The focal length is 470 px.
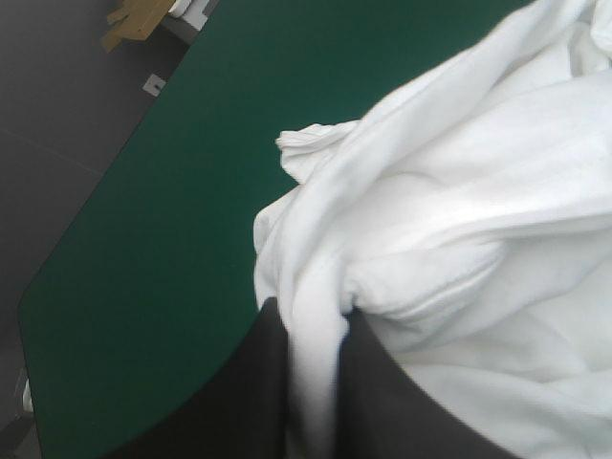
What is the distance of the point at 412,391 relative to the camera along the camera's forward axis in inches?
3.09

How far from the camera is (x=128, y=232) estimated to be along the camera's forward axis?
592 mm

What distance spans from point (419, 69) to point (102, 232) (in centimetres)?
46.5

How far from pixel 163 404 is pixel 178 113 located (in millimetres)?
364

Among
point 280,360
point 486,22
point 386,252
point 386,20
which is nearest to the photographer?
point 280,360

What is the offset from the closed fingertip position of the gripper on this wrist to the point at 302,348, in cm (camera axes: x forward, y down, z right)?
(-2.6, -0.3, -0.2)

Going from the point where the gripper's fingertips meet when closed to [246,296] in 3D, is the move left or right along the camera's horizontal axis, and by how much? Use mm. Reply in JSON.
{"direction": "left", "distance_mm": 54}

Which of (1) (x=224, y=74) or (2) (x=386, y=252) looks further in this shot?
(1) (x=224, y=74)

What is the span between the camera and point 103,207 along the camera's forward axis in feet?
2.177

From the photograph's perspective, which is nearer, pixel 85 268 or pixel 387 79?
pixel 387 79

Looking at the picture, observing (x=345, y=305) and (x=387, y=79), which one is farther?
(x=387, y=79)

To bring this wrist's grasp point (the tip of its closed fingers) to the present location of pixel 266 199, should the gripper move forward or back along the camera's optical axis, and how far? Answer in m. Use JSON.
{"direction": "forward", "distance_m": 0.331}

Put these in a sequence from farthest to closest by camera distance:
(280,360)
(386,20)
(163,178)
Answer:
(163,178) > (386,20) > (280,360)

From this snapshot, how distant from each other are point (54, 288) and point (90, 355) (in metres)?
0.169

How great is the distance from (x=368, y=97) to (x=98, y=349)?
405mm

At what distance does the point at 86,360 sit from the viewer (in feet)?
1.785

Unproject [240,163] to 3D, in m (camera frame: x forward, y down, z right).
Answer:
(0.501, -0.047, -0.068)

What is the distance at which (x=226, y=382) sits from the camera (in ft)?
0.261

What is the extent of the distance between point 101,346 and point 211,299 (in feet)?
0.586

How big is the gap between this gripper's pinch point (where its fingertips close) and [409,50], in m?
0.337

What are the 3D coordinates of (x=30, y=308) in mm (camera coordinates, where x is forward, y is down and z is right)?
(690, 146, -398)

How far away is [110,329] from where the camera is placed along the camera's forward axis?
1.765ft

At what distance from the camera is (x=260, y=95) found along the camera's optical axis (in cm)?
52.3

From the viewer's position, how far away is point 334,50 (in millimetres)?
470

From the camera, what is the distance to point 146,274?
0.533 meters

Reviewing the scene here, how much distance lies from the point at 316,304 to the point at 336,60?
398mm

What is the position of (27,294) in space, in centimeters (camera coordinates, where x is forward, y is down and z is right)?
(71.4, 13.0, -41.5)
